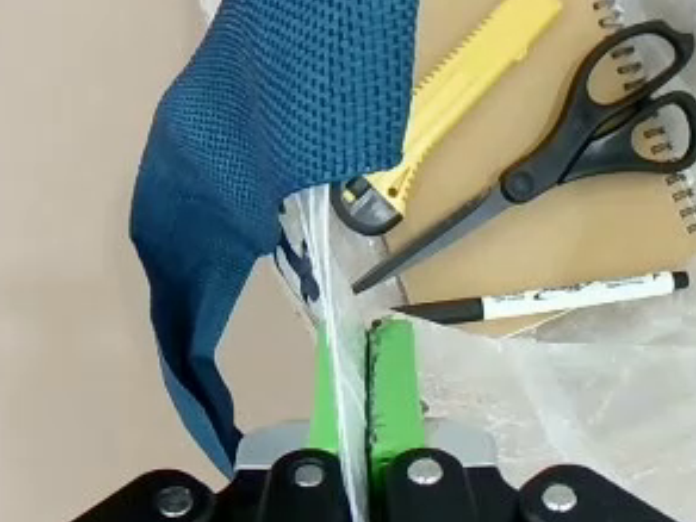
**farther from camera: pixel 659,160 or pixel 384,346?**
pixel 659,160

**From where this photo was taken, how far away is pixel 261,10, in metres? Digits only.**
0.109

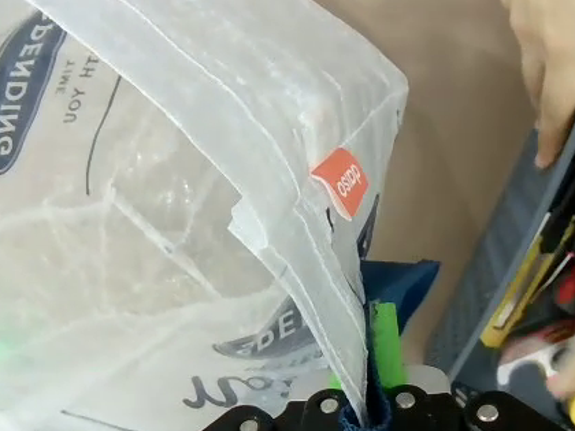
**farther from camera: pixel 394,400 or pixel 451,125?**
pixel 451,125

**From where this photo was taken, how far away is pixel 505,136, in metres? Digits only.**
0.349

